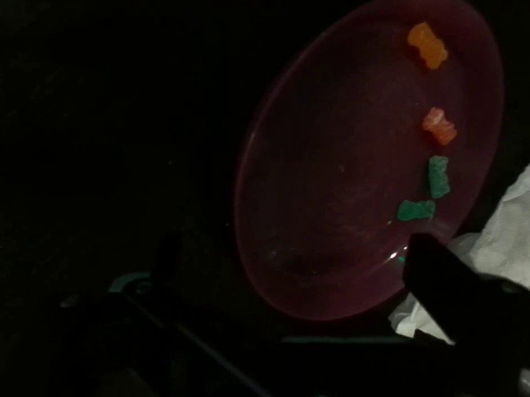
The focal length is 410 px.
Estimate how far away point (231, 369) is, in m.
0.079
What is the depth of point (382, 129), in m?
0.236
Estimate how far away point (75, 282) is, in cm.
18.9
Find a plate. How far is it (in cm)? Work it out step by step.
Pixel: (330, 168)
Edges: (253, 286), (484, 21)
Size in pixels = √((484 − 253)² + (286 − 21)²) = 352 px
Actual size ≈ 17.9 cm
Depth = focal length × actual size ÷ size in pixels = 410 × 17.9 ÷ 352 = 20.8 cm
